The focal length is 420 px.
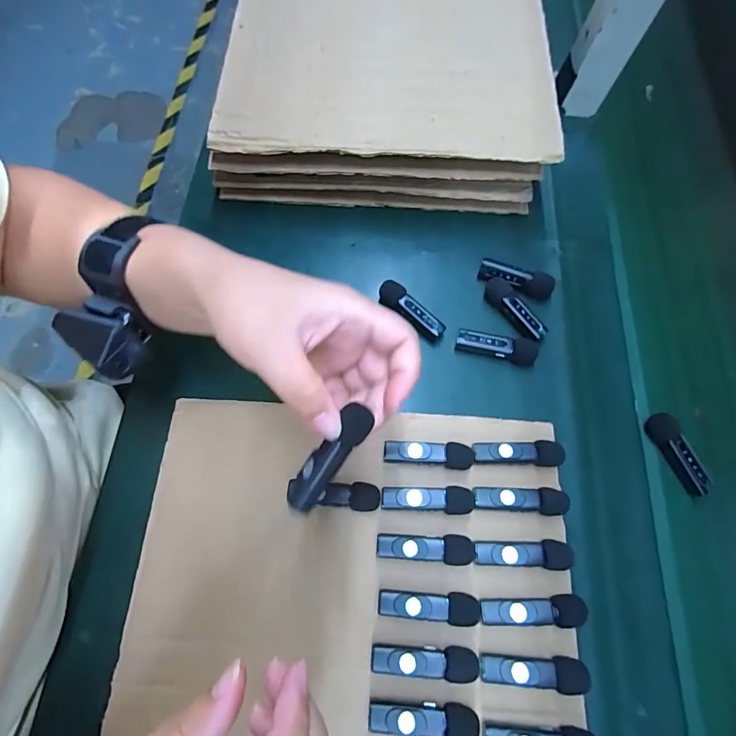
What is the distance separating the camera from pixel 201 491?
0.307 meters

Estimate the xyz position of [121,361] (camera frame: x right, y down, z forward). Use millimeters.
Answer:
(-147, -4, 248)

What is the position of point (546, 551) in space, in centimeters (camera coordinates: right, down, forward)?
(12.0, 12.3, 28.0)

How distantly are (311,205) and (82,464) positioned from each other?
295 mm

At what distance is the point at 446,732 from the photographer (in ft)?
0.812

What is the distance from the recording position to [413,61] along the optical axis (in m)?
0.379

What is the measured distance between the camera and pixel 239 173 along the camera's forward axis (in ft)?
1.249

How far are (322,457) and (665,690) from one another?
270mm

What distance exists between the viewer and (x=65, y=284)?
29.5 cm

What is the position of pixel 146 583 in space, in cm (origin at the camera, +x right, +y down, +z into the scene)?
(-15.1, 14.6, 28.4)

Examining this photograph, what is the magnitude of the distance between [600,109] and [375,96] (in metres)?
0.247

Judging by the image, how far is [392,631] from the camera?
0.892 ft

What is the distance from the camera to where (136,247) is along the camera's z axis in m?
0.250

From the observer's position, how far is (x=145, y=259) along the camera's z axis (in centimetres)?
24.7

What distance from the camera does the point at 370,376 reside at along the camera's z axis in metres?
0.246

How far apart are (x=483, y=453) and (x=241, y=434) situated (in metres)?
0.183

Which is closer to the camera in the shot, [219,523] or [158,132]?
[219,523]

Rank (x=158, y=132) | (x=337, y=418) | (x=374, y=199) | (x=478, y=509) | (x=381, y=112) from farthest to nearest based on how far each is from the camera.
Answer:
(x=158, y=132) > (x=374, y=199) > (x=381, y=112) > (x=478, y=509) > (x=337, y=418)

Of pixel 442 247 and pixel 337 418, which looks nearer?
pixel 337 418

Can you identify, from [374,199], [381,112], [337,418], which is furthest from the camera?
[374,199]

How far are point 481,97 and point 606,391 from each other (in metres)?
0.278

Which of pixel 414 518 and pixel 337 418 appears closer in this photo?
pixel 337 418

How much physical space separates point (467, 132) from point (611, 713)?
0.434m
